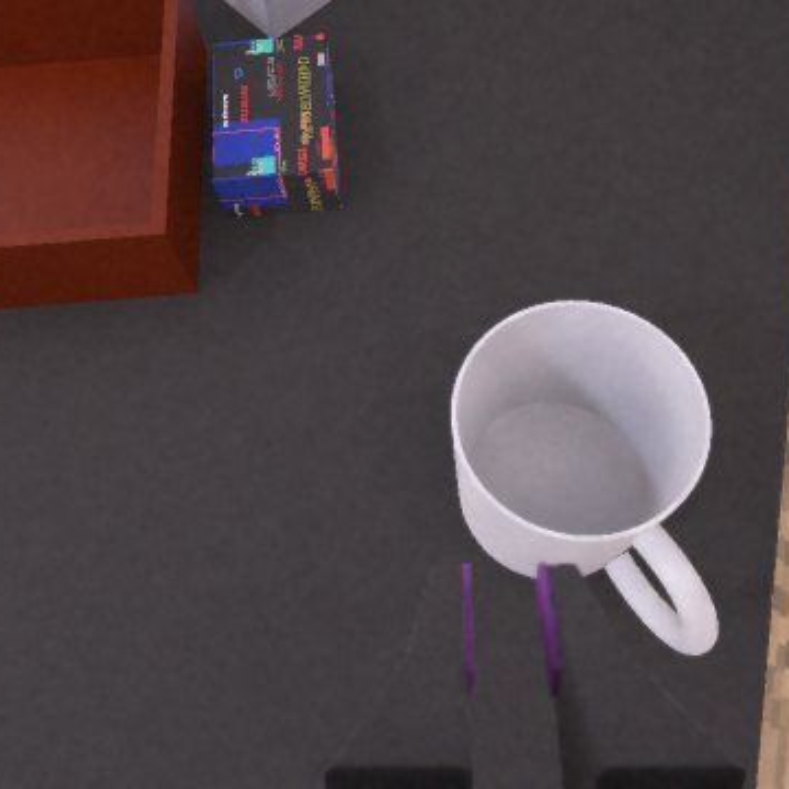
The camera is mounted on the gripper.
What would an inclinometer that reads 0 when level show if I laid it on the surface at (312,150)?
0 deg.

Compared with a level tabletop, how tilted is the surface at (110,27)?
90 deg.

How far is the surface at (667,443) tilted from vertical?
2 deg.

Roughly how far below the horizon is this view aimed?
67 deg.

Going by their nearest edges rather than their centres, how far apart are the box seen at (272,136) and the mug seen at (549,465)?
0.119 metres.

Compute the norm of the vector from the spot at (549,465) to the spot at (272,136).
0.181 metres.

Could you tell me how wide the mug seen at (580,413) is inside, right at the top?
0.074 metres.

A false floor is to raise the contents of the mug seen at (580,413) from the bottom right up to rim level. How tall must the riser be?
0.073 metres.

